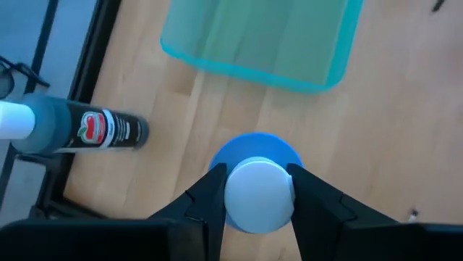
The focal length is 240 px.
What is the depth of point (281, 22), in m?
0.287
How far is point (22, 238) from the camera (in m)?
0.035
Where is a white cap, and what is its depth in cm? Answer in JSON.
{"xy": [17, 113], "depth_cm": 16.9}
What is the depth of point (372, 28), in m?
0.266
